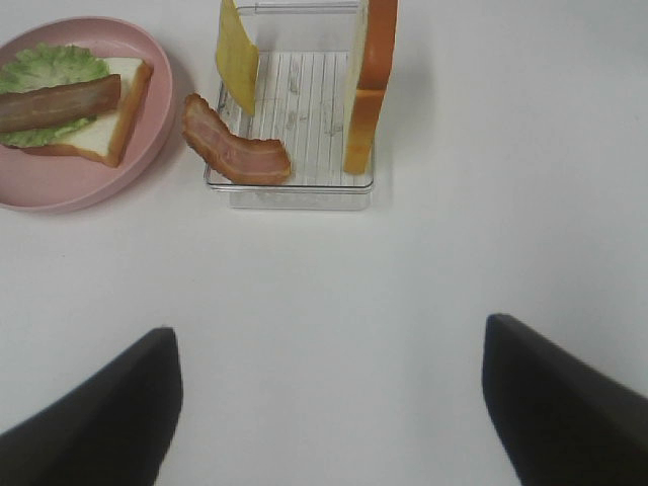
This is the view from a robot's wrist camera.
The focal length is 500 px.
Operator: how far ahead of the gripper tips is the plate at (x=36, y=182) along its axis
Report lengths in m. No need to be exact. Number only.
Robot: 0.34
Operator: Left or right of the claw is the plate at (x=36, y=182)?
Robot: left
